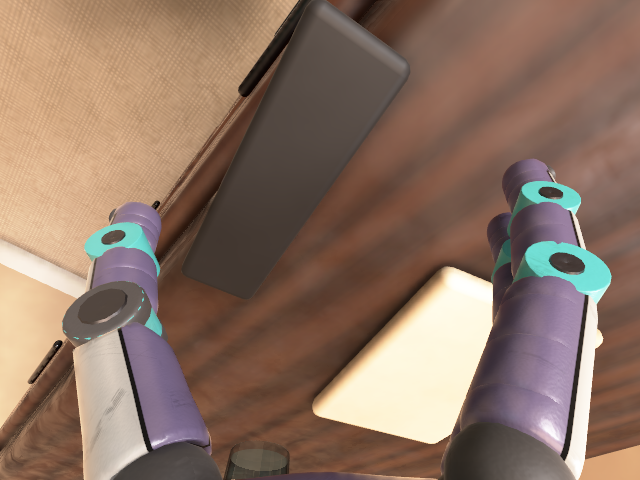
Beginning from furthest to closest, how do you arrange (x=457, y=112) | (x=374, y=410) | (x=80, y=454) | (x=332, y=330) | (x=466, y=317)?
(x=80, y=454) → (x=374, y=410) → (x=332, y=330) → (x=466, y=317) → (x=457, y=112)

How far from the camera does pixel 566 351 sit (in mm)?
54

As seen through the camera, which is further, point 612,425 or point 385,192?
point 612,425

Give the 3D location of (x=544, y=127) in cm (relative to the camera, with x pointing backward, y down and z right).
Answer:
(-16.7, -5.4, 10.7)

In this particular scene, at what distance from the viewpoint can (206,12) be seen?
2.628ft

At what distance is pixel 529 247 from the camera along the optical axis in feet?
0.240

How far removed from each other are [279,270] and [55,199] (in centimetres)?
123.1

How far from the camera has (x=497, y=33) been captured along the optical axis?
0.470 ft

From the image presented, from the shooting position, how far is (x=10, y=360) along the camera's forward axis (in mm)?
1058

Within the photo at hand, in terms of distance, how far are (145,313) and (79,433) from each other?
1.439 ft

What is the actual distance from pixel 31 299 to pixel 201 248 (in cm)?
136.0

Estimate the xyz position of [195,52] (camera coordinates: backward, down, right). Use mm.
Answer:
(-853, -458, -304)

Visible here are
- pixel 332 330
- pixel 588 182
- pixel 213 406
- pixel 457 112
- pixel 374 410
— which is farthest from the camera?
pixel 213 406

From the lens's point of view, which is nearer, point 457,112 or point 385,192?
point 457,112

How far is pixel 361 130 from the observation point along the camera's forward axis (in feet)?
0.517

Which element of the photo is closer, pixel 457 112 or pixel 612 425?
pixel 457 112

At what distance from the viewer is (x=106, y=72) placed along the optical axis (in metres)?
0.886

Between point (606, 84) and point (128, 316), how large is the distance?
0.204 m

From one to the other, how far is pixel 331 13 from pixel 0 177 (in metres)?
1.380

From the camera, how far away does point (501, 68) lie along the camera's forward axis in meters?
0.151

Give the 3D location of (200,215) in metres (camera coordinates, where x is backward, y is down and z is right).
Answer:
(-0.266, -0.019, -0.091)

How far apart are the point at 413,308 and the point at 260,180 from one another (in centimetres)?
13.1

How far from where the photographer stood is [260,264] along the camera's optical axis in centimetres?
21.0
